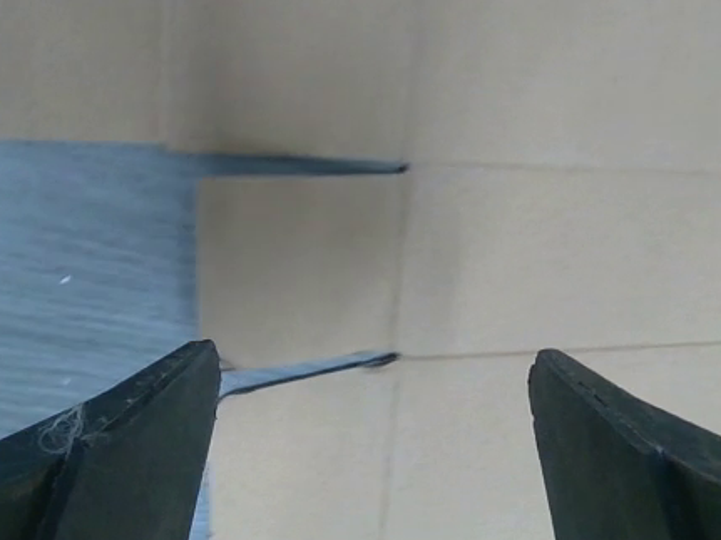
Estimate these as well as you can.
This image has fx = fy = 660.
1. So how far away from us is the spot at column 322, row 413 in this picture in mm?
Depth: 205 millimeters.
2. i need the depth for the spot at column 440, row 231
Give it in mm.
The depth is 193 millimeters.
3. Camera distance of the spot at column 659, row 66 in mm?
Maybe 190 millimeters.
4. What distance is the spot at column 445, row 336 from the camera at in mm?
Maybe 205 millimeters.
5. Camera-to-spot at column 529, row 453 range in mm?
About 230 millimeters.
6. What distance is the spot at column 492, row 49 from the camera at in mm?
177 millimeters.
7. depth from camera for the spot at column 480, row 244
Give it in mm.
I'd estimate 197 millimeters.
